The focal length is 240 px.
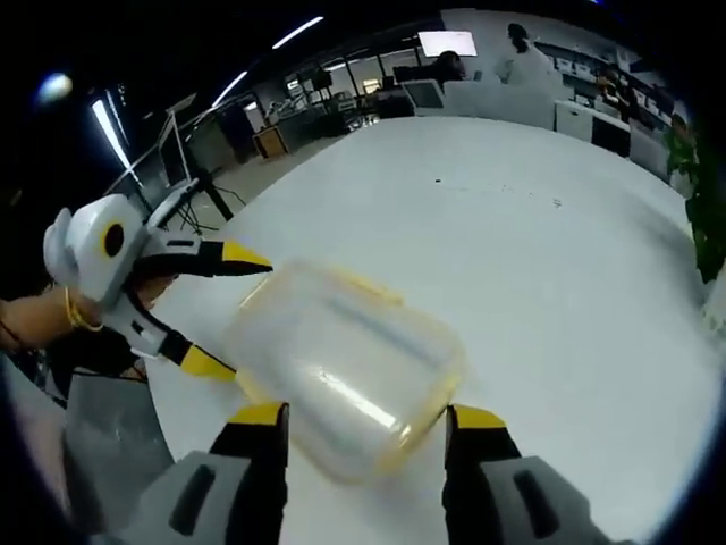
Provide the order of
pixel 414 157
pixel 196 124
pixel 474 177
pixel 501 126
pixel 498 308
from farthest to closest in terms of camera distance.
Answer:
pixel 196 124
pixel 501 126
pixel 414 157
pixel 474 177
pixel 498 308

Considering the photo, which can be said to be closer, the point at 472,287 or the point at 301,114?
the point at 472,287

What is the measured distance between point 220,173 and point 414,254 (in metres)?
5.711

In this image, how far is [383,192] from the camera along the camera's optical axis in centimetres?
39.5

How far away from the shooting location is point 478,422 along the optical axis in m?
0.081

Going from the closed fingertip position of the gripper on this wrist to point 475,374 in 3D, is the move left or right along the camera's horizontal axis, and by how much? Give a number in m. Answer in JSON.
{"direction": "right", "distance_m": 0.081}

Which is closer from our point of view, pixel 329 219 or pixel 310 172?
pixel 329 219

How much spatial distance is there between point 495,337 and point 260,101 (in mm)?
5709

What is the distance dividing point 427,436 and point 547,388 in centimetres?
10.8

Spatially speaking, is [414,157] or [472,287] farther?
[414,157]

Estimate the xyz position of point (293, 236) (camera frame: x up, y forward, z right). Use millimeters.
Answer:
(88, 383, -119)

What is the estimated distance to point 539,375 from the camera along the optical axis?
151 mm

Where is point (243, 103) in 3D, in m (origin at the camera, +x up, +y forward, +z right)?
(3.931, 3.425, -2.566)

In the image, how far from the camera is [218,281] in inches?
14.72

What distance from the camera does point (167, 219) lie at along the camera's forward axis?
468mm

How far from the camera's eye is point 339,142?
74.9 cm

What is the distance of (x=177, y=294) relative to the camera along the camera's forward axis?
404 millimetres

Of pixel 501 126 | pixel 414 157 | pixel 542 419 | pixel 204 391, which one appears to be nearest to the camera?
pixel 542 419

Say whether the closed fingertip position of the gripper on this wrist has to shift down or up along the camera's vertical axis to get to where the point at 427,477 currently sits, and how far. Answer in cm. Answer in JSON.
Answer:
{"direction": "down", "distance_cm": 8.4}

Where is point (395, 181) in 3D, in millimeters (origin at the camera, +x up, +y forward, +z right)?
(203, 413, 58)

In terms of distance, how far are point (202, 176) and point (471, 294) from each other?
0.752 meters

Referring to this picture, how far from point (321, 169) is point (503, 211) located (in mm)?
474

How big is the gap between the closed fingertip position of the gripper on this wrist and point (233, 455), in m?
0.090

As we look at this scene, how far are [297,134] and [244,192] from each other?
1747 mm

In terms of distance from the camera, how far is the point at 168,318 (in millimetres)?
362

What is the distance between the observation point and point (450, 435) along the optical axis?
8.1 cm

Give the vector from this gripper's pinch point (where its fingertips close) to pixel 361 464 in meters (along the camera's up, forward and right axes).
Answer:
(-0.078, 0.017, -0.014)
